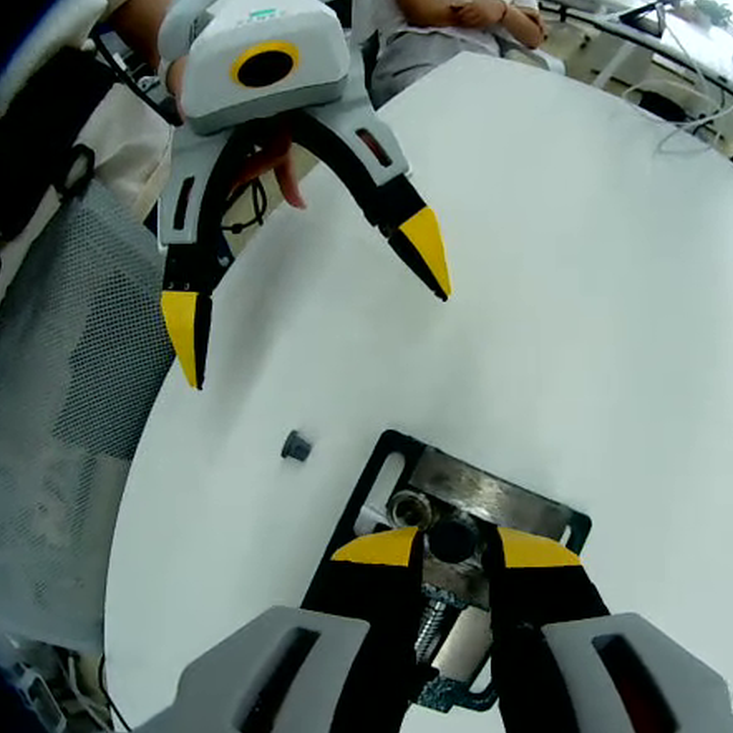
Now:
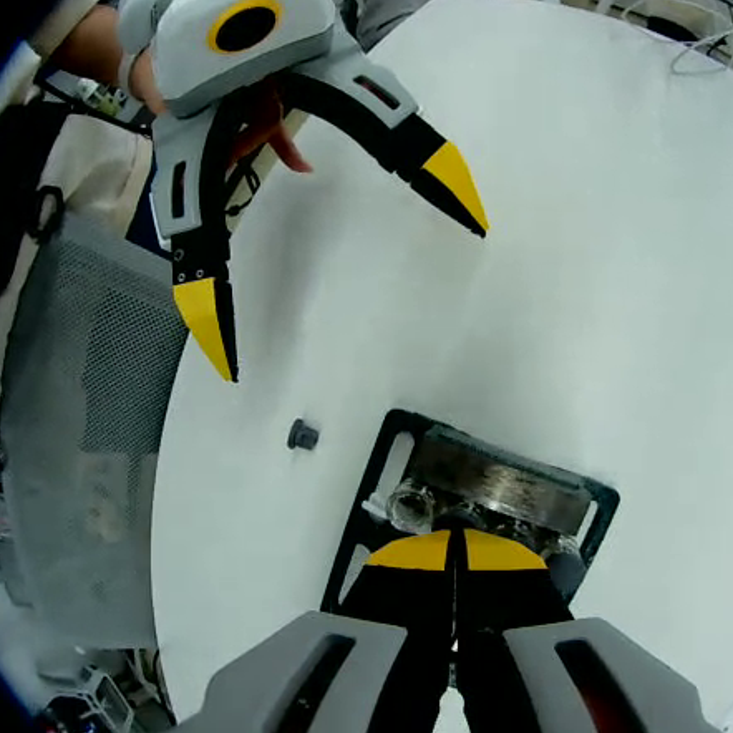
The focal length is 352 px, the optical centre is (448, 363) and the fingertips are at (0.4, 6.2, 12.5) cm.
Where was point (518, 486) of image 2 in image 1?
[508, 500]
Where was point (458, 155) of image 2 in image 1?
[434, 220]
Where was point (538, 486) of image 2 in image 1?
[526, 501]
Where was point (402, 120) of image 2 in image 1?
[390, 179]
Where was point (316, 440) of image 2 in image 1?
[308, 452]
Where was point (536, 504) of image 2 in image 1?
[524, 517]
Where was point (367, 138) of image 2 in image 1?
[357, 189]
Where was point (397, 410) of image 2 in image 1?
[392, 431]
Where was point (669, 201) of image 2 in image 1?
[637, 266]
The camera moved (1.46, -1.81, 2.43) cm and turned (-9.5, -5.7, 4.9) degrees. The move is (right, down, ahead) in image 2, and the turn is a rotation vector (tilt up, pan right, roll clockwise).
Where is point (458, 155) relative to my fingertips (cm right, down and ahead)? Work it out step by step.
Match in image 1: (434, 220)
Lens distortion: too large to triangulate
Depth ≈ 14.6 cm
Right of the camera ≈ 0.5 cm
Down from the camera ≈ -9.9 cm
From the fingertips = (right, down, depth) - fingertips = (0.5, -9.9, 14.6) - (0.4, 6.2, 12.5) = (0.1, -16.1, 2.1) cm
Between the fingers? no
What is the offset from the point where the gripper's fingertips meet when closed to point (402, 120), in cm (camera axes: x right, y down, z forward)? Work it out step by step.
Match in image 1: (390, 179)
Lens distortion: too large to triangulate
Depth ≈ 13.3 cm
Right of the camera ≈ -2.1 cm
Down from the camera ≈ -11.2 cm
From the fingertips = (right, down, depth) - fingertips = (-2.1, -11.2, 13.3) - (0.4, 6.2, 12.5) = (-2.5, -17.4, 0.8) cm
Between the fingers? no
